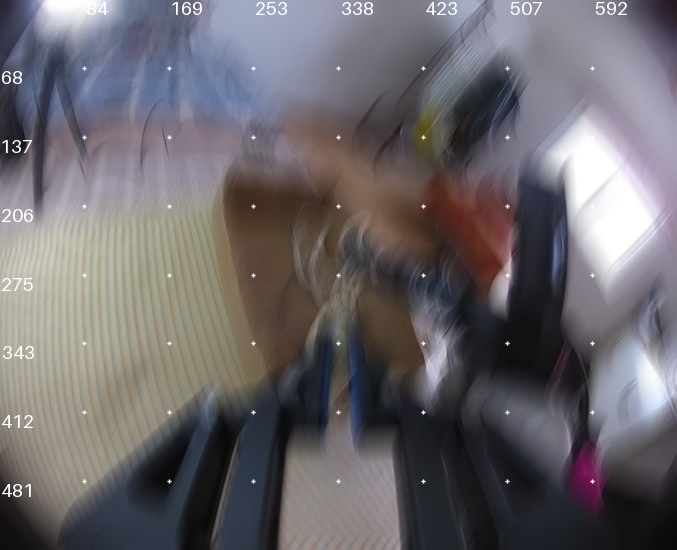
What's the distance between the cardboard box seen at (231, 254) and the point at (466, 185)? 1.893 m.
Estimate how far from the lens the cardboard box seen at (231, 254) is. 0.202 m.
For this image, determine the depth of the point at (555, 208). 0.093 m.
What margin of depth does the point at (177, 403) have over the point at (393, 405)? 0.083 m.
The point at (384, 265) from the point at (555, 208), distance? 0.102 m.
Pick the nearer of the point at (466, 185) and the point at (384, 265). The point at (384, 265).
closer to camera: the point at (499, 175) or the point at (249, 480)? The point at (249, 480).
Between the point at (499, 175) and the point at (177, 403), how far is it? 3.345 m.
